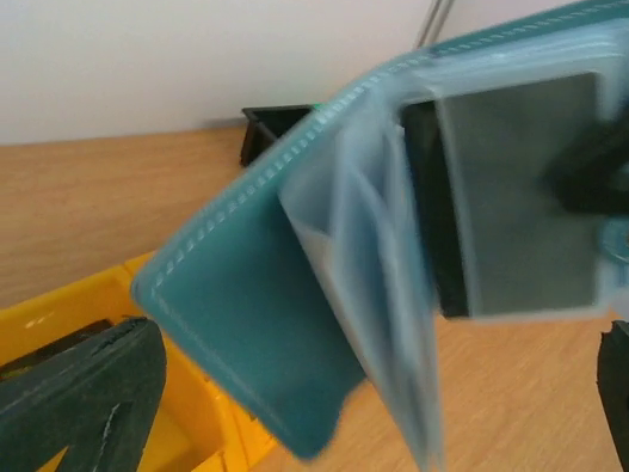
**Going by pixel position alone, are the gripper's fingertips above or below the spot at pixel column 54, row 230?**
Below.

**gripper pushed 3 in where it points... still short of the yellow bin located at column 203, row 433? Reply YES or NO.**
YES.

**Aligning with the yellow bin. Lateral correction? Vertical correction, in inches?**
5.1 in left, 9.4 in down.

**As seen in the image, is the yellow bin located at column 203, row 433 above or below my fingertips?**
Below.

